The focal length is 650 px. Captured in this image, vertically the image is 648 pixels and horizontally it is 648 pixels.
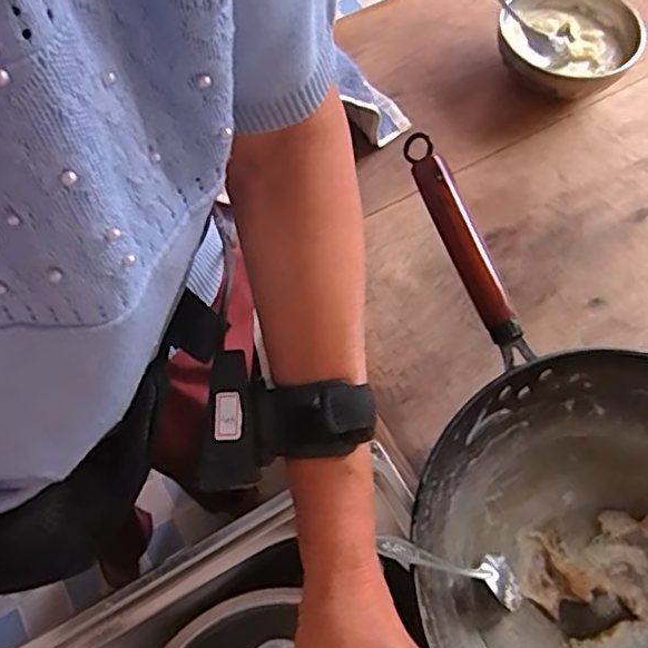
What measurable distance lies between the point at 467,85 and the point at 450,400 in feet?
1.325

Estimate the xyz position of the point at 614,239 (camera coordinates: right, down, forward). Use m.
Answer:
(0.297, -0.087, 0.672)

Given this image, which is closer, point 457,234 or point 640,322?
point 457,234

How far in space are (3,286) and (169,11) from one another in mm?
116

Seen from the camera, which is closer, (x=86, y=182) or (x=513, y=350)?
(x=86, y=182)

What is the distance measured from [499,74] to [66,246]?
0.670 meters

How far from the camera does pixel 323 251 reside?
32.1cm

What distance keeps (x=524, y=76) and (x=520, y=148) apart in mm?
82

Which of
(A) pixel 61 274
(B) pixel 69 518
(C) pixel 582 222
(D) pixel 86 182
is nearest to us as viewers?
(D) pixel 86 182

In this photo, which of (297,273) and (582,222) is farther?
(582,222)

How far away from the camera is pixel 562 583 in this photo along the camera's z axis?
52.3 centimetres

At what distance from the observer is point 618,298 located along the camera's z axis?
2.107 ft

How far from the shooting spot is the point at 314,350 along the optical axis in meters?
0.321

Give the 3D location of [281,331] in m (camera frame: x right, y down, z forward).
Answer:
(-0.022, 0.003, 0.332)

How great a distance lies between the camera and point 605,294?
0.646 metres

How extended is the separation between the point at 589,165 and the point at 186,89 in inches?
23.25

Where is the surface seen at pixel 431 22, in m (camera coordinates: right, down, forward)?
(0.134, -0.377, 0.807)

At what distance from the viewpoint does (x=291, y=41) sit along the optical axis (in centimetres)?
26.3

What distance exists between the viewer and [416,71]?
0.765 metres

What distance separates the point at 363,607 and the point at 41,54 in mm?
264

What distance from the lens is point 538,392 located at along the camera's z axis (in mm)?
543

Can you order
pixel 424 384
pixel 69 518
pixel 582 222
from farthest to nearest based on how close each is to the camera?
pixel 582 222 > pixel 424 384 > pixel 69 518

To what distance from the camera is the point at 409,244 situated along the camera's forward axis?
65.9cm
